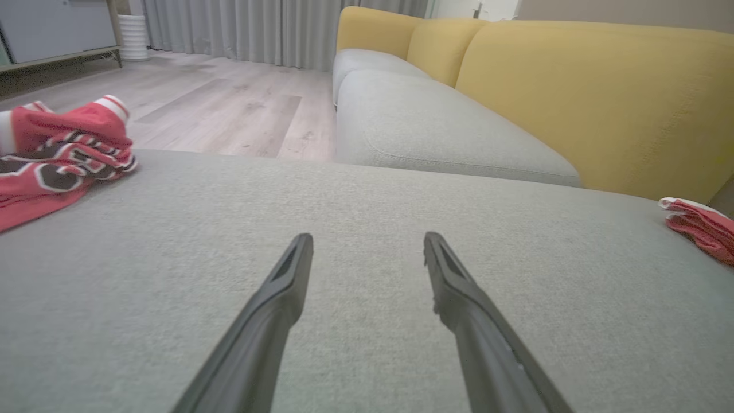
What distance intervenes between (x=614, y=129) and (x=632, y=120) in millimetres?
40

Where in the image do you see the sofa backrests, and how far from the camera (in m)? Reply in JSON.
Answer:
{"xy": [601, 103], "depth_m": 0.664}

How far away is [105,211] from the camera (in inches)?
9.40

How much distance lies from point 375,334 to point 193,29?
12.984 feet

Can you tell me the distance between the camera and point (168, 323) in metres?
0.164

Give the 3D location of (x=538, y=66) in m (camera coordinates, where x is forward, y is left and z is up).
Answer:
(0.888, -0.556, 0.496)

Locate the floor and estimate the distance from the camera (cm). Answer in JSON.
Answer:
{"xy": [229, 109], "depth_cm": 164.9}

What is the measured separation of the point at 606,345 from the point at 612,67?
2.526ft

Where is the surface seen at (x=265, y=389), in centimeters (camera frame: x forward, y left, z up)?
(6.2, 2.3, -3.8)

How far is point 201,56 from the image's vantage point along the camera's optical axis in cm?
295.4

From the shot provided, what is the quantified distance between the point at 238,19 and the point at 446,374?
3.832 meters

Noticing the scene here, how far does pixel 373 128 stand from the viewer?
2.145ft

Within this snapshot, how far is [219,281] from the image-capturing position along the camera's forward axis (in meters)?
0.193

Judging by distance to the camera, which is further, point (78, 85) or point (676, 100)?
point (78, 85)

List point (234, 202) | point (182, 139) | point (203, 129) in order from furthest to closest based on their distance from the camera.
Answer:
point (203, 129) > point (182, 139) > point (234, 202)

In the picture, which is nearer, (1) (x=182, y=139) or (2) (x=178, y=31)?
(1) (x=182, y=139)

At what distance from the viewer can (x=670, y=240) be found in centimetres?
34.6

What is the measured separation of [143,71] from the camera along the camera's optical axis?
2113mm

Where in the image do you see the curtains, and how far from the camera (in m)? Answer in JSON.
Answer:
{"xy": [257, 29], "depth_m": 2.988}

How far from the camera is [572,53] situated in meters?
0.769
